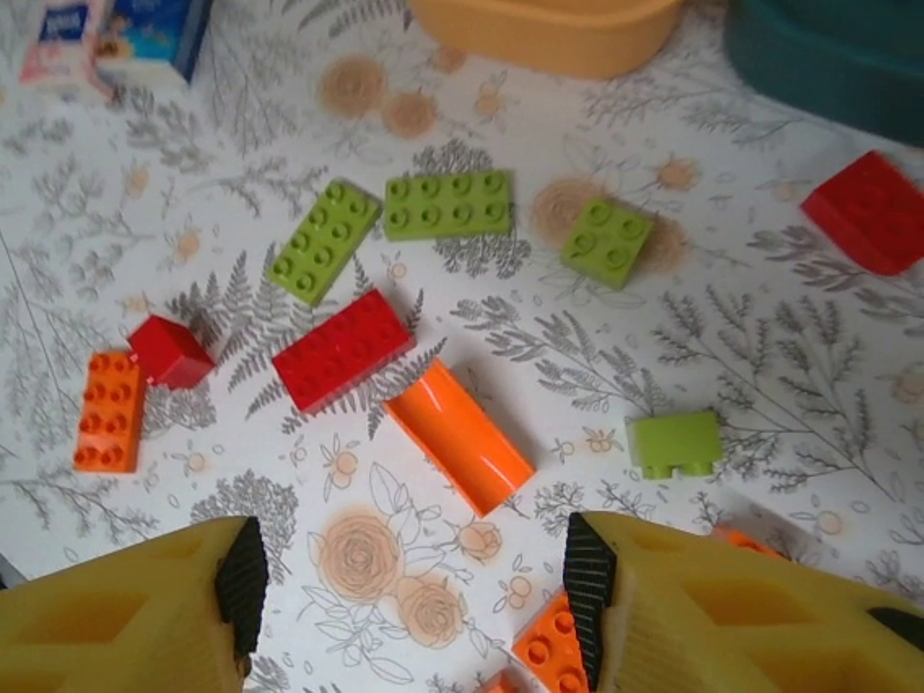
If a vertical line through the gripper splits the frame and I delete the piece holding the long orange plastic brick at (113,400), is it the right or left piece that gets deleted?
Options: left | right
left
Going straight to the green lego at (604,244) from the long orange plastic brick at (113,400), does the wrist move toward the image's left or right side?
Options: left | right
right
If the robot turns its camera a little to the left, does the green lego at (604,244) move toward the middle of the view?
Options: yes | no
no
